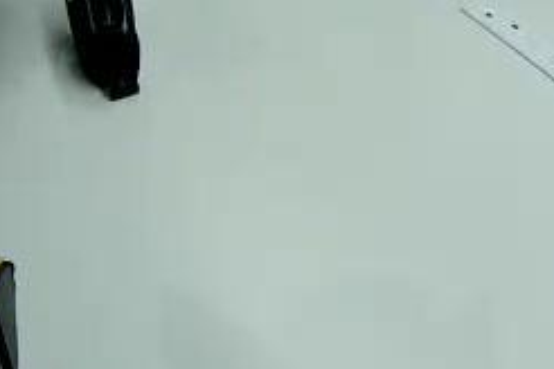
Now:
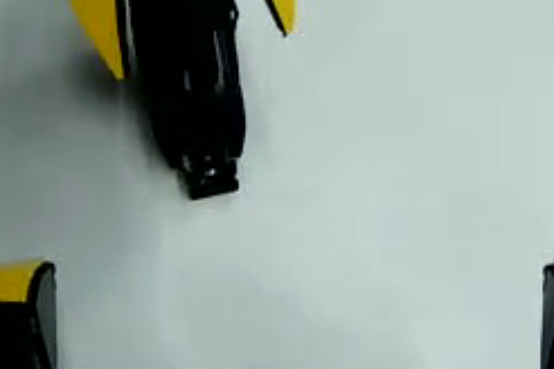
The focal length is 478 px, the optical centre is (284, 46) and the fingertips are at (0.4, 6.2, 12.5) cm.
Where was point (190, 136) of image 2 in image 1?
[104, 62]
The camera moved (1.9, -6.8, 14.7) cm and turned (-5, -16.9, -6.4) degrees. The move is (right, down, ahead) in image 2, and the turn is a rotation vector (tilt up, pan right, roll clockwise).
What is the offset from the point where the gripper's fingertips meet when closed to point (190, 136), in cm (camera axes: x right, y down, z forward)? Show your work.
In image 1: (104, 62)
Lens distortion: small
Without the rotation = (104, 62) rotated by (5, 16.9, 6.4) degrees = (254, 9)
Shift in y = 9 − 136 = -127 px
Pixels from centre = 9 − 46 = -37 px
Depth = (focal length × move down − pixels from centre × move ahead) ÷ shift = (478 × (-6.8) − (-37) × 14.7) ÷ (-127) = (-3250.4 − (-543.9)) ÷ (-127) = -2706.5 ÷ (-127) = 21.3 cm
Right of the camera = (x − centre x) × depth ÷ focal length = (190 − 284) × 21.3 ÷ 478 = -4.2 cm
Down from the camera = (y − centre y) × depth ÷ focal length = (136 − 46) × 21.3 ÷ 478 = 4.0 cm
From the fingertips = (right, down, depth) − fingertips = (-4.2, 4.0, 21.3) − (0.4, 6.2, 12.5) = (-4.6, -2.2, 8.8) cm
Would closing now pinch that exact spot? no
